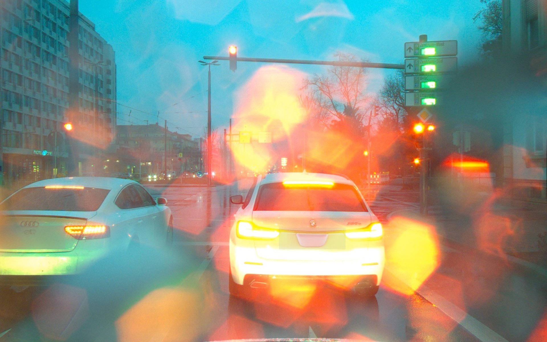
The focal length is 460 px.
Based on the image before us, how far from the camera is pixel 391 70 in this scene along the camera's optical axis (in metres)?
16.4

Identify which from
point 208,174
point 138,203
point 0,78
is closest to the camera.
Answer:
point 138,203

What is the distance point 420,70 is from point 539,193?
607 cm

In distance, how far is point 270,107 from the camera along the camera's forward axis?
68.9 metres

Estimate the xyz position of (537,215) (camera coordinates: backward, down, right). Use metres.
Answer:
(-14.47, 1.40, 8.15)

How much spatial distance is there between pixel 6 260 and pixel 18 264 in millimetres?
121

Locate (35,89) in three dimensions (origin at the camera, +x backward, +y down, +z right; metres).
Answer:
(-75.74, -12.41, -39.98)

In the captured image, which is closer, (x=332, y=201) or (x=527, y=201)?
(x=332, y=201)

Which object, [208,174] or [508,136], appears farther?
[208,174]

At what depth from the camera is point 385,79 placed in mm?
16556

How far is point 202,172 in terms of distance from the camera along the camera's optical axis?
44.6m

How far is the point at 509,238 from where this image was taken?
32.1ft

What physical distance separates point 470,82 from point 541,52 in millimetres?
2812

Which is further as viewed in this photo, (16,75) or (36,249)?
(16,75)

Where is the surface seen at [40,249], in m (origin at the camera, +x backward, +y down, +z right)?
(-4.98, 0.84, -2.57)

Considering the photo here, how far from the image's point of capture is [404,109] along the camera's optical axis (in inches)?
649

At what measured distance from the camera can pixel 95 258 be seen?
199 inches

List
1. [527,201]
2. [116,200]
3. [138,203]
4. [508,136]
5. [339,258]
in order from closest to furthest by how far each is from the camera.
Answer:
1. [339,258]
2. [138,203]
3. [116,200]
4. [508,136]
5. [527,201]

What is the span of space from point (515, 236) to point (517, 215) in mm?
5607

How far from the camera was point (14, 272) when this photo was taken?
487cm

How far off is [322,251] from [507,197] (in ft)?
53.1

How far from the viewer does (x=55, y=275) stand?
488 centimetres

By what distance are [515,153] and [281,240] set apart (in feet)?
53.1
